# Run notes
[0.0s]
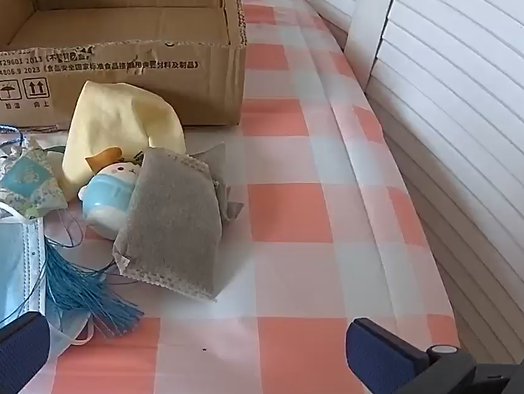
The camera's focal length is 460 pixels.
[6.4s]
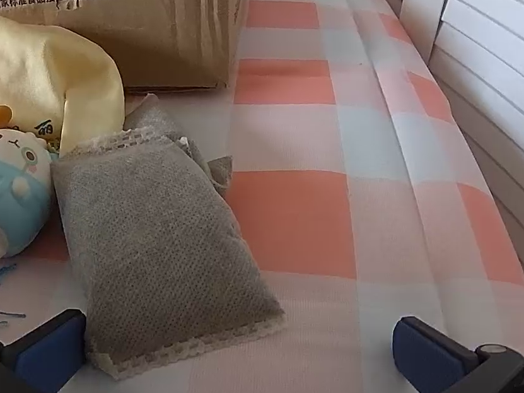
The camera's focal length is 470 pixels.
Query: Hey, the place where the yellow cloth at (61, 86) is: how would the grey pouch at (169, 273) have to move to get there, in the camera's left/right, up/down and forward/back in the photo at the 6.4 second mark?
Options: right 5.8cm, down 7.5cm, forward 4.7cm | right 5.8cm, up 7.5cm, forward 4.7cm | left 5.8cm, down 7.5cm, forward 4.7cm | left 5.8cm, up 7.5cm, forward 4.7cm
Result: left 5.8cm, up 7.5cm, forward 4.7cm
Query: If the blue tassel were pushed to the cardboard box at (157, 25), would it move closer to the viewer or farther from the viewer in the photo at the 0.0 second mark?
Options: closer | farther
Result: farther
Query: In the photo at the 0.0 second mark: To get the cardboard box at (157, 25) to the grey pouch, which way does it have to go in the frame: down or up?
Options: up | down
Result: down
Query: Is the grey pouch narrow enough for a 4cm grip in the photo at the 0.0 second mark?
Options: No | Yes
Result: No
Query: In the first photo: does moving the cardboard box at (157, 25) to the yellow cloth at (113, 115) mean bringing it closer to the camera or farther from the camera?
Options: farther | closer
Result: closer
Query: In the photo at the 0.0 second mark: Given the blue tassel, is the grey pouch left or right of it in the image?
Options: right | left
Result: right
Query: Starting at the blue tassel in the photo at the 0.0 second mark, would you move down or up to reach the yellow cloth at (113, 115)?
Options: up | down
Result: up
